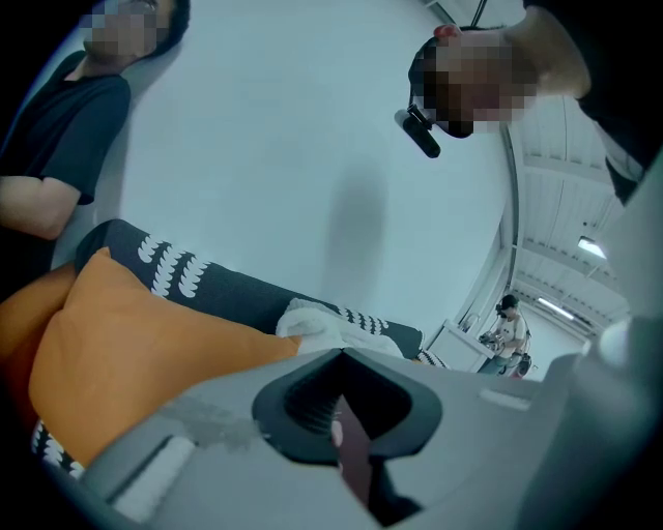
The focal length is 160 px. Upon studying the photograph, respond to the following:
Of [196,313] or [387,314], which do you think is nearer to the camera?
[196,313]

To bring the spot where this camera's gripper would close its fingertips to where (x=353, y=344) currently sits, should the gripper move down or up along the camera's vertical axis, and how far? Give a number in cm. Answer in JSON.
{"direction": "down", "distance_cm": 18.2}

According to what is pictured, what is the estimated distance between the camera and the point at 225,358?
190mm

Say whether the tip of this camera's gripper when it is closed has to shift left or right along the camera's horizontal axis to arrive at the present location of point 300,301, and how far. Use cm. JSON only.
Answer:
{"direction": "left", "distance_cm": 10.1}

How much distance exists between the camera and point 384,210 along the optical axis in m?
0.523

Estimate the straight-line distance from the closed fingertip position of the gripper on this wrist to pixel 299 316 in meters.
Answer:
0.282

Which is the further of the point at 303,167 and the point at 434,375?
the point at 303,167

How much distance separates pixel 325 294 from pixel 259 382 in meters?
0.472

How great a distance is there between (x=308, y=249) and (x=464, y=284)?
134.6 cm

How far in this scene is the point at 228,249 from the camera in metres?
0.359

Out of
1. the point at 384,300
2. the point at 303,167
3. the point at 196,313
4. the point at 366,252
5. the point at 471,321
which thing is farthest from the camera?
the point at 471,321

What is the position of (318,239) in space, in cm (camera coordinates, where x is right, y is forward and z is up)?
(-5.4, 45.9, 9.0)

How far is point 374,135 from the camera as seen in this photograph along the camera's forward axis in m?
0.406

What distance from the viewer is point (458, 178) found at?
2.122ft

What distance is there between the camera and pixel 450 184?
2.072 feet

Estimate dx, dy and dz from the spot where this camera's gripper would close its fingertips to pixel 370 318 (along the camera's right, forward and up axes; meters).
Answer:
(0.132, 0.519, -0.148)

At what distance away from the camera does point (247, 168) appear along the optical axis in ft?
1.035

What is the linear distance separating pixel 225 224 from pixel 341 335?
0.438 m

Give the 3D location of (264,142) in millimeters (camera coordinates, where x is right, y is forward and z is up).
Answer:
(-179, 307, 319)

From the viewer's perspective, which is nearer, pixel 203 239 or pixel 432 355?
pixel 203 239

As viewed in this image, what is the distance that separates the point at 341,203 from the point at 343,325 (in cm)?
36.6

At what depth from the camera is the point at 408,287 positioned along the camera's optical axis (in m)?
0.731

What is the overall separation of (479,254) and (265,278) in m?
1.589

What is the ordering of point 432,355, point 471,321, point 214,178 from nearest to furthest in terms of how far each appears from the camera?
point 214,178, point 432,355, point 471,321

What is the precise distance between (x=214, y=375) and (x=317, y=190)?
1.512 feet

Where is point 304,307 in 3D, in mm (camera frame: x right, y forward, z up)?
(-82, 384, -96)

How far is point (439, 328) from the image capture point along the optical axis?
1170 millimetres
